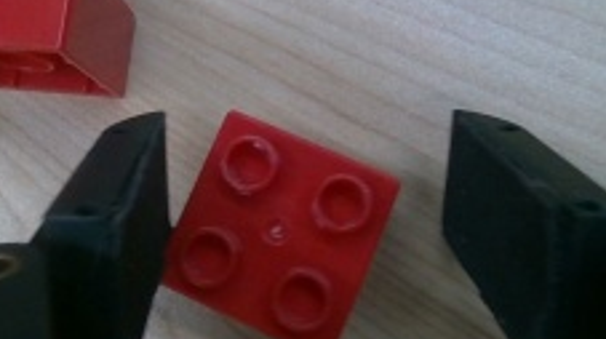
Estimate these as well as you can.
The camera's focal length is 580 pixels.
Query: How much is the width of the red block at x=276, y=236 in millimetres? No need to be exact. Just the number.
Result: 30
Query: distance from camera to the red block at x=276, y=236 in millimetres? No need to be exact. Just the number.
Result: 93
